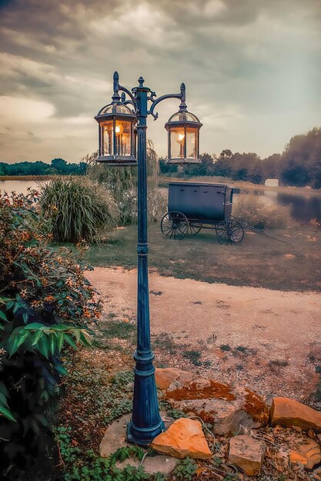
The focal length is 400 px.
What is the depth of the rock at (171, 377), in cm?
400.4
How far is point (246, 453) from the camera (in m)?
2.840
